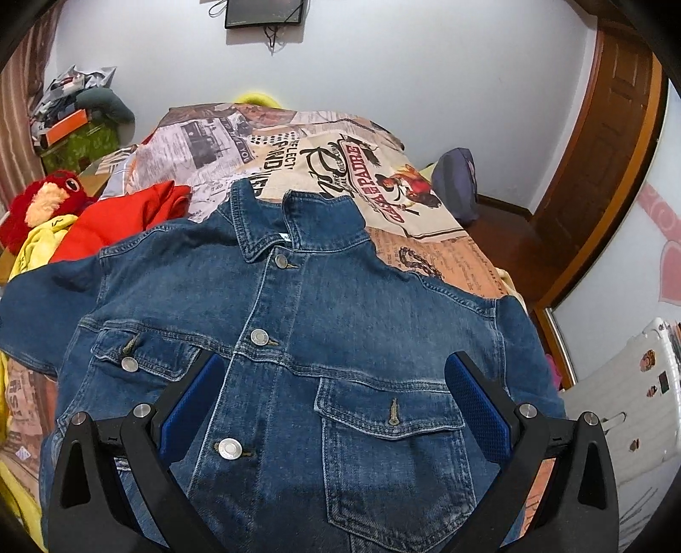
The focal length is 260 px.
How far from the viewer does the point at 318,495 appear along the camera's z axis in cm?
12.3

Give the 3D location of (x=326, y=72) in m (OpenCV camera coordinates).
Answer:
(-0.030, -1.105, 1.062)

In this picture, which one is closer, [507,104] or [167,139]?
[167,139]

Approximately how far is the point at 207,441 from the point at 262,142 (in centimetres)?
64.2

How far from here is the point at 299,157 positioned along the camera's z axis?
0.514 meters

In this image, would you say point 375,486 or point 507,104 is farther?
point 507,104

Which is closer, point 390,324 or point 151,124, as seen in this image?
point 390,324

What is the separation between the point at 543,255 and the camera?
1400 millimetres

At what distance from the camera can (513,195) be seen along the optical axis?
5.249 feet

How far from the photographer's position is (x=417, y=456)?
0.161 m

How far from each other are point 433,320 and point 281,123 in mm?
646

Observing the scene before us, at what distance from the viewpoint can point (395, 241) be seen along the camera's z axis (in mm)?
378

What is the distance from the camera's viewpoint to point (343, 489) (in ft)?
0.423

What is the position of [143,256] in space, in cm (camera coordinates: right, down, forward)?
(-23.1, -3.0, 26.1)

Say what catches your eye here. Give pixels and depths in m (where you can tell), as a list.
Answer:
- newspaper-print bedspread (341, 162): 0.517 m
- wooden door (613, 141)
- red garment (128, 217): 0.311 m
- blue denim jacket (298, 323): 0.244 m

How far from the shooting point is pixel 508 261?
4.160ft

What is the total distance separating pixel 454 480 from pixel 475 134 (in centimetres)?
176.8

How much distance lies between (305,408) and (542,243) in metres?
2.068
